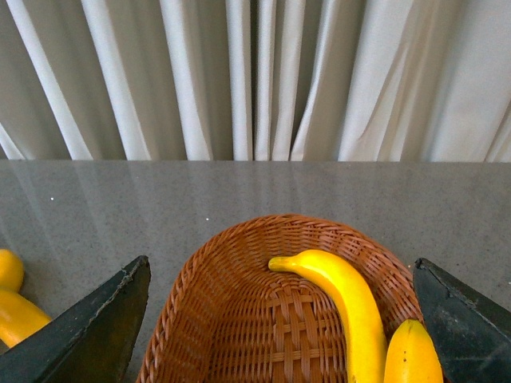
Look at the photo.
gripper approach distance the wicker basket near (238, 321):
0.150 m
sideways and up-down TCP shift to the wicker basket near (238, 321):
left by 0.027 m, down by 0.216 m
